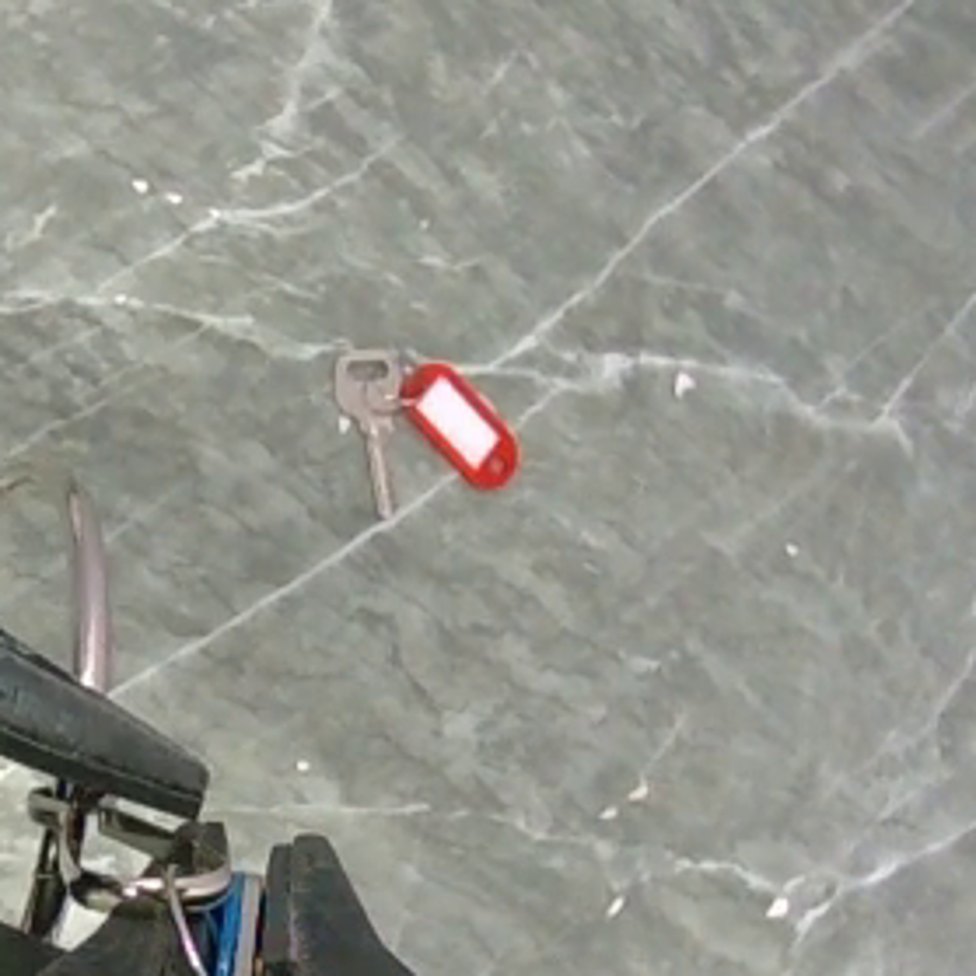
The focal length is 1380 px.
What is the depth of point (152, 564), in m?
0.403
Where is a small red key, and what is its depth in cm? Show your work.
Pixel: (442, 400)
Edges: (415, 373), (508, 477)
Size in pixels = √((508 − 415)² + (477 − 373)²) = 140 px
True size ≈ 4.7 cm
Depth = focal length × true size ÷ size in pixels = 1380 × 4.7 ÷ 140 = 46.3 cm
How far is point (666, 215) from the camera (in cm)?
49.4
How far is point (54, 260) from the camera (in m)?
0.394
